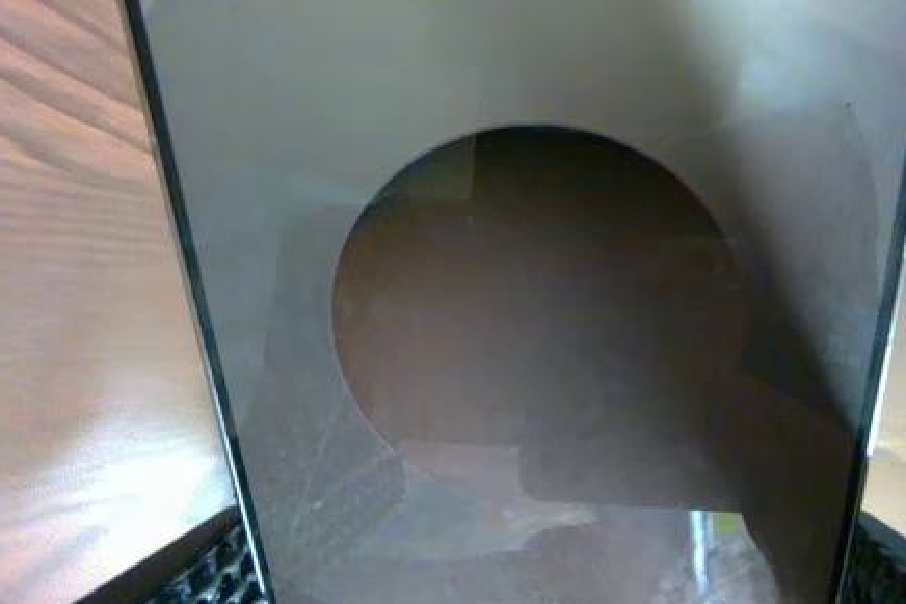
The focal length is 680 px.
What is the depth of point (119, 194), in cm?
29.4
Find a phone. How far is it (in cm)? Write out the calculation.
Pixel: (543, 351)
Endpoints: (196, 307), (892, 307)
Apparent span = 892 − 196 = 696 px
Actual span ≈ 7.8 cm
Distance from the camera = focal length × actual span / apparent span = 680 × 7.8 / 696 = 7.6 cm
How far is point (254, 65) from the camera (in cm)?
6.7
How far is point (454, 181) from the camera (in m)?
0.071
